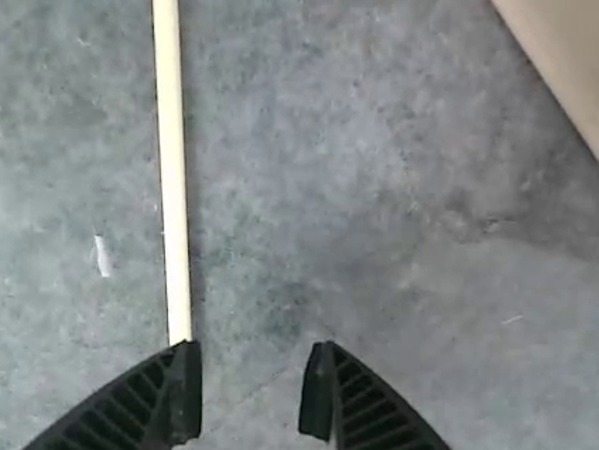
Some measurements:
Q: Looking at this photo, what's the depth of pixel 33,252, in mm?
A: It's 151 millimeters away.
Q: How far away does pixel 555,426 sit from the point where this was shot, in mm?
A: The depth is 180 millimeters.
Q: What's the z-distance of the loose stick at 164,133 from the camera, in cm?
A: Looks like 14.9 centimeters.
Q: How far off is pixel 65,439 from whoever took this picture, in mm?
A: Approximately 94 millimeters.
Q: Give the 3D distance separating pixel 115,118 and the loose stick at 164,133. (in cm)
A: About 1.2 centimeters.
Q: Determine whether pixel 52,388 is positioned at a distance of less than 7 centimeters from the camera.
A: No
